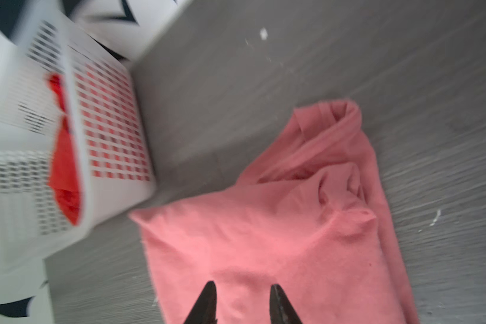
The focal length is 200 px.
Quick one: fingertip distance to the pink cloth at column 278, row 246?
Distance from the claw tips to the pink cloth at column 278, row 246 is estimated at 2.8 inches.

whats the distance gripper tips -> the red t-shirt at column 62, row 160
The Euclidean distance from the gripper fingertips to the red t-shirt at column 62, row 160 is 14.8 inches.

